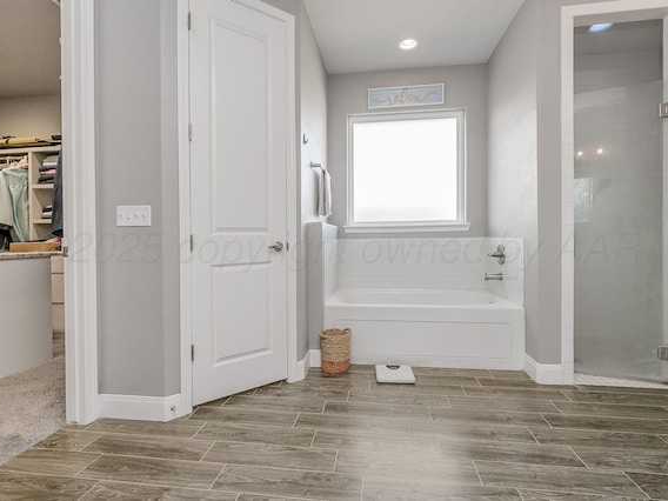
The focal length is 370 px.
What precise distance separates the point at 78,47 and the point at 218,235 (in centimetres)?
112

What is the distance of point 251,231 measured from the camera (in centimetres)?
229

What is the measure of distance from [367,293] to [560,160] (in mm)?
1995

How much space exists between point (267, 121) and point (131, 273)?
1.19 meters

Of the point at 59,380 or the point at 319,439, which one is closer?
the point at 319,439

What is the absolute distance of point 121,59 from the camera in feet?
6.27

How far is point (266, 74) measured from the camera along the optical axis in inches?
91.7

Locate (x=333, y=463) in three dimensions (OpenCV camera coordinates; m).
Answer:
(0.00, 0.88, 1.54)

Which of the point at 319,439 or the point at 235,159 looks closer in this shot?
the point at 319,439

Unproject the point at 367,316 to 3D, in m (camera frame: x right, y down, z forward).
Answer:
(0.26, 0.51, 2.85)

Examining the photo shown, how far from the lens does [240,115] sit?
2.23 meters

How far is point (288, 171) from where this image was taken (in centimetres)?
242

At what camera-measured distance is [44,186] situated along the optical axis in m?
3.81

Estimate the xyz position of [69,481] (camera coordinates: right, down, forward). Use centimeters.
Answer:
(-101, 88, 144)

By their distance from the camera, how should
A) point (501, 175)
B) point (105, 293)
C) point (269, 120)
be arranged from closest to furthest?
point (105, 293) → point (269, 120) → point (501, 175)

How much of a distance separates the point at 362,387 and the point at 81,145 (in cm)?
206

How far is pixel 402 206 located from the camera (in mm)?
3895

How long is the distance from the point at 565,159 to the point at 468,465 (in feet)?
6.38

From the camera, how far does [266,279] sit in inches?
93.3

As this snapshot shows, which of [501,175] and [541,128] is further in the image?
[501,175]

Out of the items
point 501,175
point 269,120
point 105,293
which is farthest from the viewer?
point 501,175

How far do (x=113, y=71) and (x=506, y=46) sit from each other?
114 inches

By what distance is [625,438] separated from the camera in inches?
67.8
